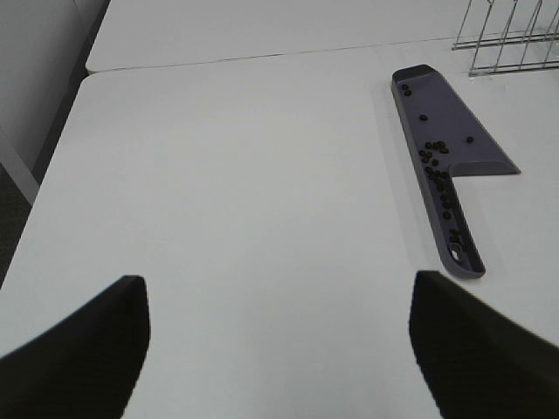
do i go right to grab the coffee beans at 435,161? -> Yes
